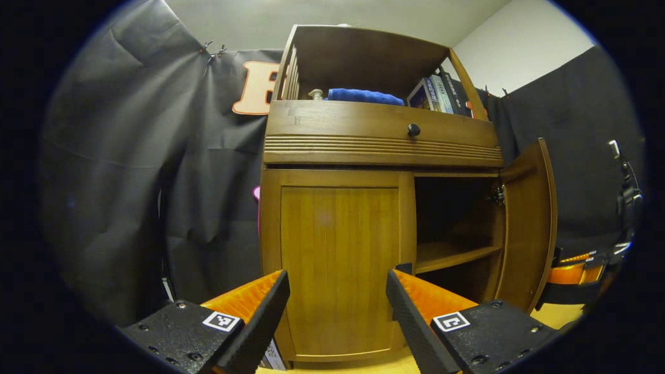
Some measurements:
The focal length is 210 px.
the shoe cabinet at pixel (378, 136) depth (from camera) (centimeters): 34.8
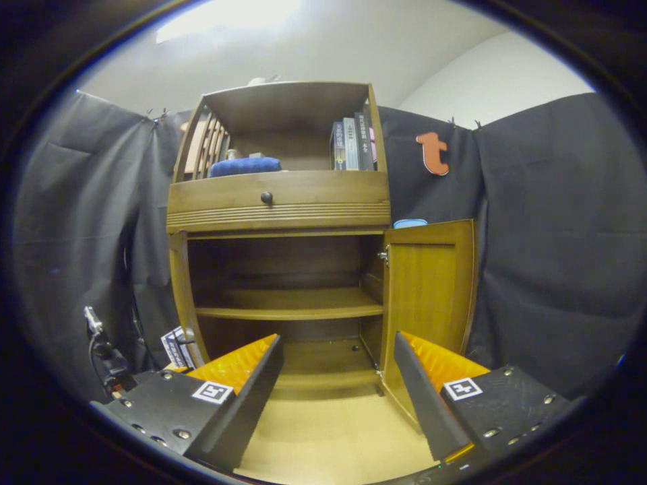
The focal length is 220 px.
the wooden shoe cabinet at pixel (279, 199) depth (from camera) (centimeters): 45.3
